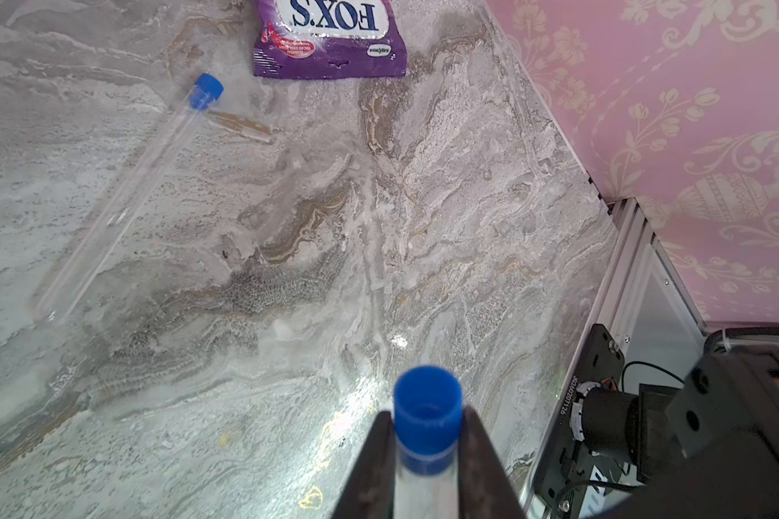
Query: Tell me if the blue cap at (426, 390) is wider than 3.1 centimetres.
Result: Nope
